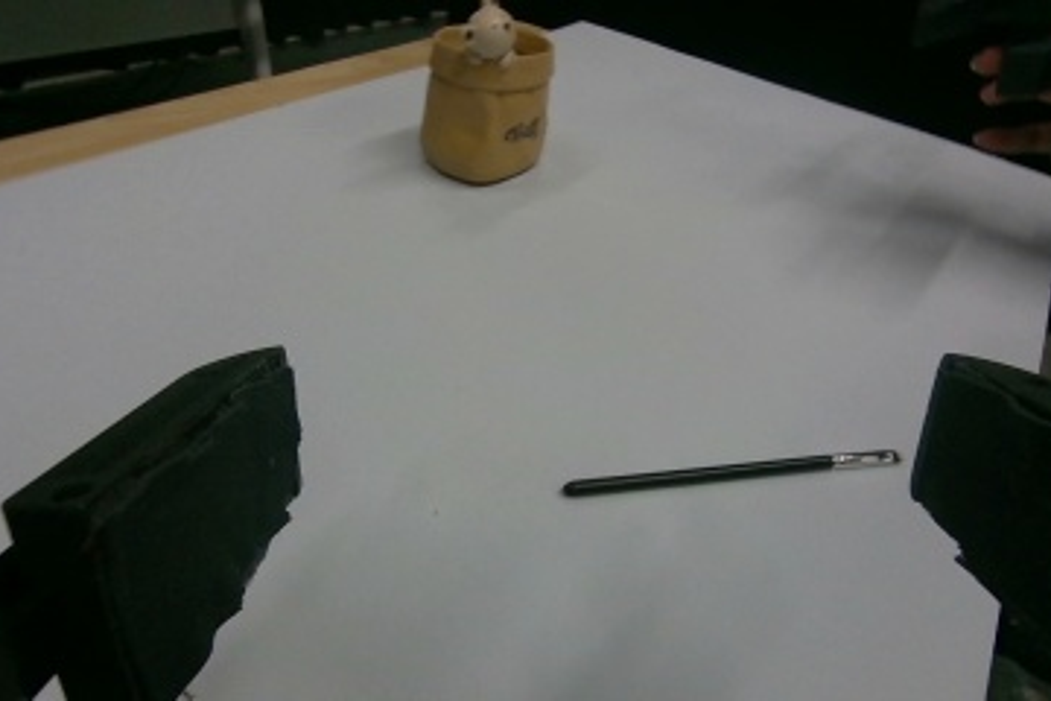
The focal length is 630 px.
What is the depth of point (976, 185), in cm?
49.9
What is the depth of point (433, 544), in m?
0.210
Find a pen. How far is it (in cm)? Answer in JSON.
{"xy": [675, 477], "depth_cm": 24.0}
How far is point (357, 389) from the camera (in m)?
0.258
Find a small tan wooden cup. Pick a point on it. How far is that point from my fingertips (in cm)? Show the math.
Where the fingertips would meet: pixel (603, 387), depth: about 11.2 cm
Small tan wooden cup: pixel (483, 124), depth: about 37.4 cm
Forward = object depth - fingertip depth = 37.4 - 11.2 = 26.2 cm
Right of the fingertips: about -4.6 cm
Down from the fingertips: about -14.0 cm
Distance = sqrt(forward^2 + right^2 + down^2) = sqrt(26.2^2 + (-4.6)^2 + (-14.0)^2) = 30.1 cm
